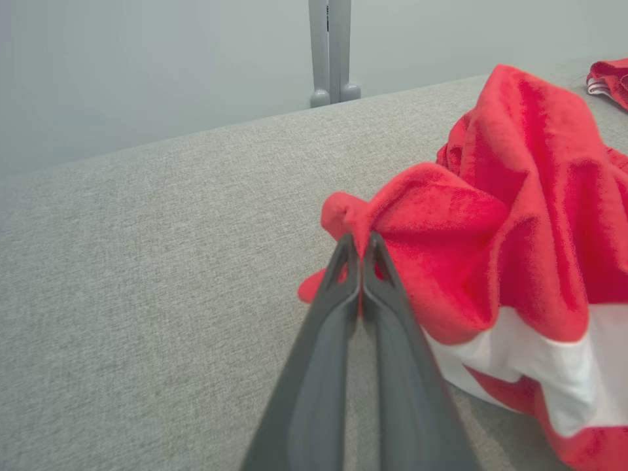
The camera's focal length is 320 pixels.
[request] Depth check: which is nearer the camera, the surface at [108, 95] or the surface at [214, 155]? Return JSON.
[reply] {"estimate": "surface at [214, 155]"}
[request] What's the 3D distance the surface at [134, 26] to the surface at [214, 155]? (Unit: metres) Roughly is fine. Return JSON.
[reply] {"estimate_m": 0.33}
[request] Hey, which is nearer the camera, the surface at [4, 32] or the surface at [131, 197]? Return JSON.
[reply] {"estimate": "surface at [131, 197]"}
